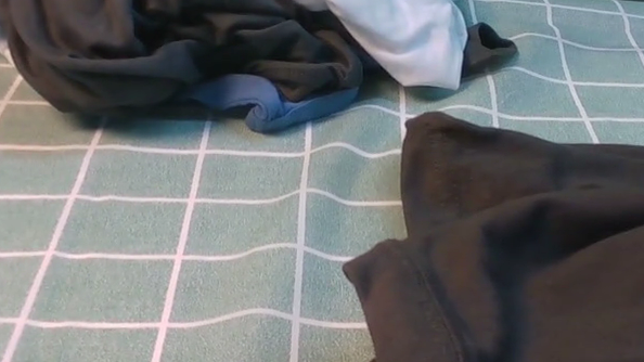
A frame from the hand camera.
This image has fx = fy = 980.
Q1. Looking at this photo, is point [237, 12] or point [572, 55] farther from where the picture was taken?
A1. point [572, 55]

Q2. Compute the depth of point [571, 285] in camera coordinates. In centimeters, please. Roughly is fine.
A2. about 32 centimetres

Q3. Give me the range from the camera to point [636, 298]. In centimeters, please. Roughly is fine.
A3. about 30 centimetres

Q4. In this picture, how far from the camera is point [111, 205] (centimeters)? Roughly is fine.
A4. about 41 centimetres

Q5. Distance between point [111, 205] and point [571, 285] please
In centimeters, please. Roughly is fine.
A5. about 19 centimetres

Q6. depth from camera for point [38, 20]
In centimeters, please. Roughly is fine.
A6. about 44 centimetres

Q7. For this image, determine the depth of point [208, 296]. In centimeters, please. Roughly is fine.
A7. about 36 centimetres

